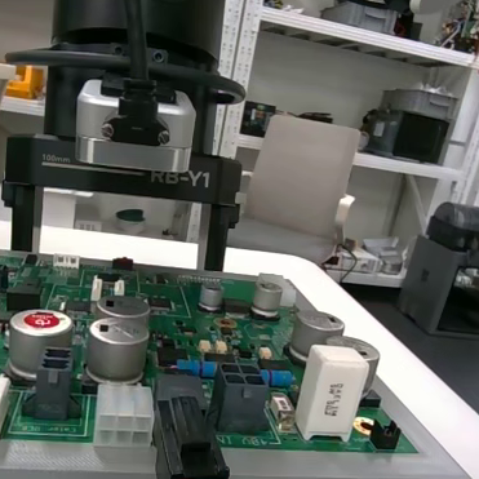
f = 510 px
**Set the gripper width for the black header at (x=236, y=397): how wide is it in mm? Just the number.**
16

**what depth is the board at (x=69, y=431) at
Give it in mm. Just the number.**
128

**Camera-wise, the plug at (x=190, y=455) or the black header at (x=236, y=397), which is closer?**
plug

